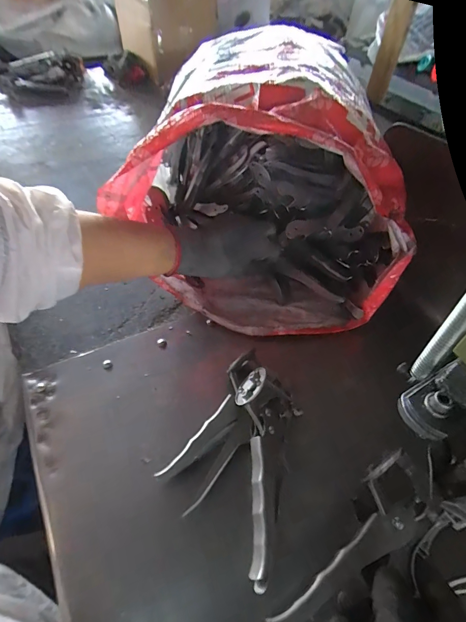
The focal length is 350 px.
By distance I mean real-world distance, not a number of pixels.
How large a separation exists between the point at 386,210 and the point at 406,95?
1.422m

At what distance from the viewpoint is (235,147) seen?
496 millimetres

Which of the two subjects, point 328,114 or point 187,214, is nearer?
point 328,114

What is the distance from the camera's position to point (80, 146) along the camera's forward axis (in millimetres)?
803

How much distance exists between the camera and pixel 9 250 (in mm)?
241

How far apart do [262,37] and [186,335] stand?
431mm

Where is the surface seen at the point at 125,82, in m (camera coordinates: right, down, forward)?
(-0.315, -0.670, 1.018)

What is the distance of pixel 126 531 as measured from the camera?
317mm

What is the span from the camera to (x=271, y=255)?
17.10 inches

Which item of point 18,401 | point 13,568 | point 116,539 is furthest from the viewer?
point 18,401

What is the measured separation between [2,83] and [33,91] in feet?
0.451

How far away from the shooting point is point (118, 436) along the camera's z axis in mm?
359

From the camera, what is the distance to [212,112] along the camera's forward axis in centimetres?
26.7

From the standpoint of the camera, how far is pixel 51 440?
0.354 m

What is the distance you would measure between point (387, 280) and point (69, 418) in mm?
381

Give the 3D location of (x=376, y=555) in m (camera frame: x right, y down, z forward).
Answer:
(0.101, 0.172, 0.245)

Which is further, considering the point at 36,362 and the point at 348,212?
the point at 348,212

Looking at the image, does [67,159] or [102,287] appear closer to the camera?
[102,287]

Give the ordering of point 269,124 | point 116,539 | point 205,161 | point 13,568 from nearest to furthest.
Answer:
point 269,124, point 116,539, point 13,568, point 205,161

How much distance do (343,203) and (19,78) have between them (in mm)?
1227

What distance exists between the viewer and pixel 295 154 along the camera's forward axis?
0.428 metres

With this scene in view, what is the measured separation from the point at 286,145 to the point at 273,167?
0.029 metres

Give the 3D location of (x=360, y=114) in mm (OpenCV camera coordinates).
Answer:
(130, -200, 354)
